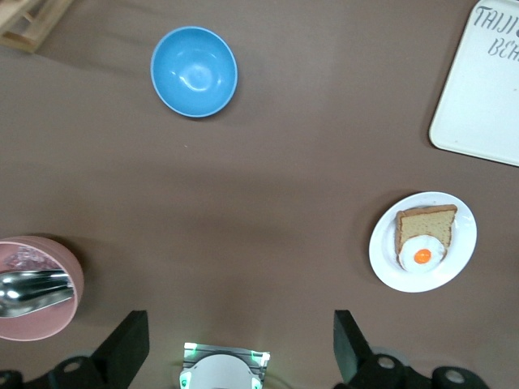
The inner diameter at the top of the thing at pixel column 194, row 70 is 126 mm.
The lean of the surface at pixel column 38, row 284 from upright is 62°.
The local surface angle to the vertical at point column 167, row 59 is 44°.
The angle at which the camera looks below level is 74°.
